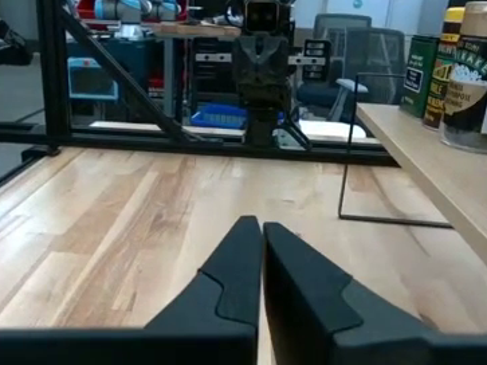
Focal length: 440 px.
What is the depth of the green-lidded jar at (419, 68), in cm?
44.0
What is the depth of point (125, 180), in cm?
64.1
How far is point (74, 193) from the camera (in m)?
0.59
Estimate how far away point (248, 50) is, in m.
0.55
